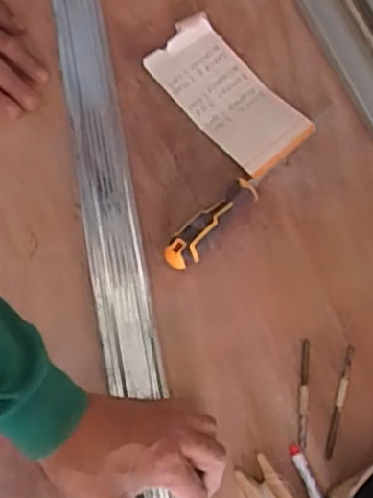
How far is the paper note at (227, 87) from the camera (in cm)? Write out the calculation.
Opposite edges: (170, 38), (286, 157)
True span ≈ 16.9 cm
Span in the image = √((286 - 170)² + (157 - 38)²) = 166 px
Focal length ≈ 620 px
Depth = focal length × true span / span in the image = 620 × 16.9 / 166 = 63.1 cm
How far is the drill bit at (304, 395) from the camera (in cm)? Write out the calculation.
Opposite edges: (305, 338), (301, 451)
True span ≈ 10.2 cm
Span in the image = √((305 - 301)² + (451 - 338)²) = 113 px
Depth = focal length × true span / span in the image = 620 × 10.2 / 113 = 56.0 cm
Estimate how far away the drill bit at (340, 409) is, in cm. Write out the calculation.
Opposite edges: (351, 346), (327, 459)
True span ≈ 10.4 cm
Span in the image = √((351 - 327)² + (459 - 346)²) = 116 px
Depth = focal length × true span / span in the image = 620 × 10.4 / 116 = 55.6 cm
